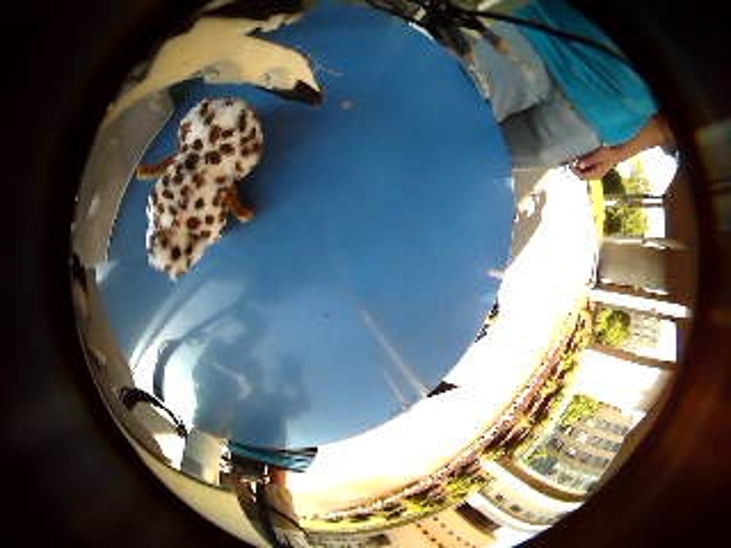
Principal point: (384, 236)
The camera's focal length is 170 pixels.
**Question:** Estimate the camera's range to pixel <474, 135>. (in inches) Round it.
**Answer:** 10 inches

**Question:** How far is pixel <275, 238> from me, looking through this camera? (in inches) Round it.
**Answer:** 7 inches

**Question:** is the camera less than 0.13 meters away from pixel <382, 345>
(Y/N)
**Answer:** N

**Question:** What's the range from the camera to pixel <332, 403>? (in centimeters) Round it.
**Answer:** 21 centimeters

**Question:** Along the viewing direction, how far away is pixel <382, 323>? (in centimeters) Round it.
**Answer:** 23 centimeters

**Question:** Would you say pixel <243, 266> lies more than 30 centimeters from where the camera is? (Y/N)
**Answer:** N

